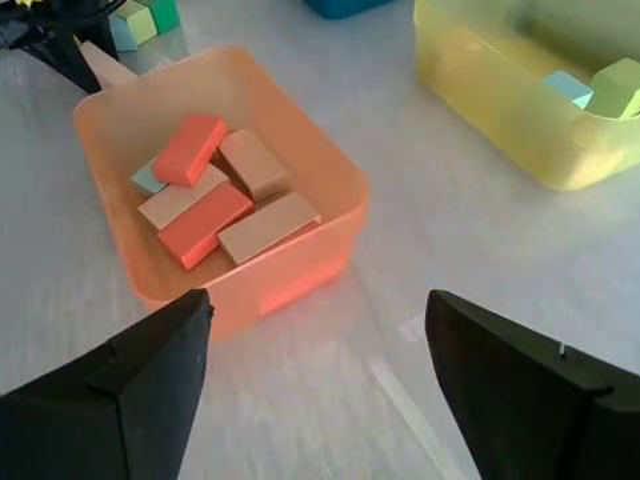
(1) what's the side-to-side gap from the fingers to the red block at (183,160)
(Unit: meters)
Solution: 0.075 meters left
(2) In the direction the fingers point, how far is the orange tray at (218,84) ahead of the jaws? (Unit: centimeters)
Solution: 24.8 centimeters
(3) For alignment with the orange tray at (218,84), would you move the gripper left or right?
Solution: Left
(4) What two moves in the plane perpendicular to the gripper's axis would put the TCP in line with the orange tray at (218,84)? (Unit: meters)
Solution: 0.055 meters left, then 0.050 meters up
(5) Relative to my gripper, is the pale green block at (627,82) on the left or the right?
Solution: Right
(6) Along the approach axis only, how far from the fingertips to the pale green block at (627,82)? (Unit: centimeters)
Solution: 21.5 centimeters
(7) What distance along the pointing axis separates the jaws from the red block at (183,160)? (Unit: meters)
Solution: 0.201 meters
